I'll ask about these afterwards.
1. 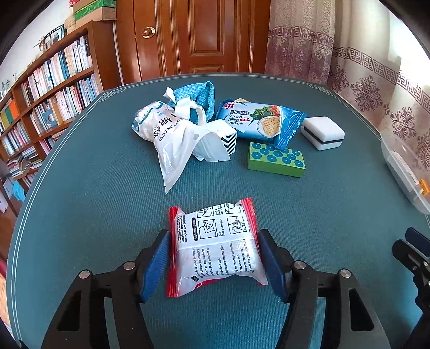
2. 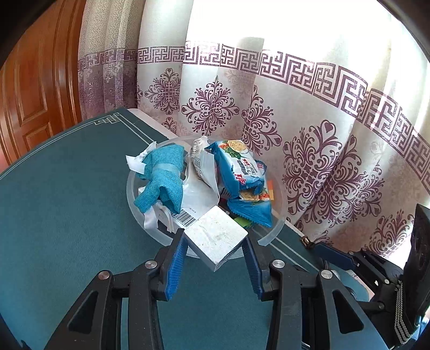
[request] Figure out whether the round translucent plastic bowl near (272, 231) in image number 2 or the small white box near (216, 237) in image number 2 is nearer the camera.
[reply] The small white box
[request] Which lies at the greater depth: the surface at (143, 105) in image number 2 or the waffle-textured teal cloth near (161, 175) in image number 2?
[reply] The surface at (143, 105) in image number 2
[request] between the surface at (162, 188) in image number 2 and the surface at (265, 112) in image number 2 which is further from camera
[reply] The surface at (265, 112) in image number 2
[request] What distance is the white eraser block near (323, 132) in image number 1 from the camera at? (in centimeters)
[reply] 18.0cm
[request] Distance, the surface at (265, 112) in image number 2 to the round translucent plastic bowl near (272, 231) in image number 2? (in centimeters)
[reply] 18.3cm
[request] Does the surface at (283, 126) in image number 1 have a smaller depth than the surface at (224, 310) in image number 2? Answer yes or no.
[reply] No
